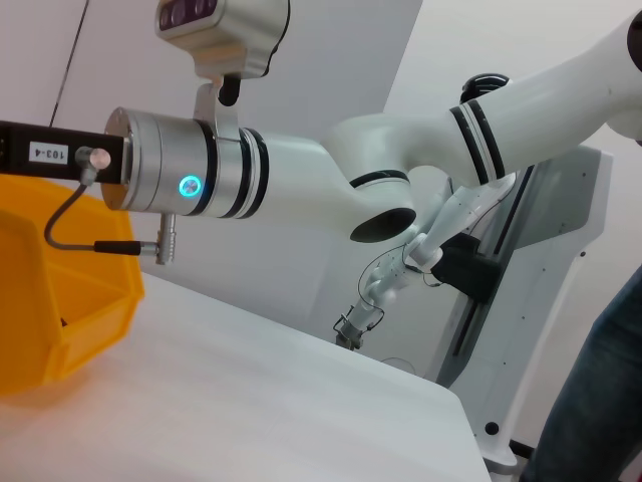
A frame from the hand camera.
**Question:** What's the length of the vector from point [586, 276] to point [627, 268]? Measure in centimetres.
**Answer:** It's about 16.6 cm.

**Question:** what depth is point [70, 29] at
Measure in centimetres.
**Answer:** The depth is 76.6 cm.

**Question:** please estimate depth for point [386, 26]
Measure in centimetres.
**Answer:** About 75.6 cm.

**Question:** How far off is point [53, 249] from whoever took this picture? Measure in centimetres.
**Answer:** Depth: 48.7 cm.

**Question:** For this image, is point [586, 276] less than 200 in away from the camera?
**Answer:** yes

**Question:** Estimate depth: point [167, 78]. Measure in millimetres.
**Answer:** Close to 782 mm.

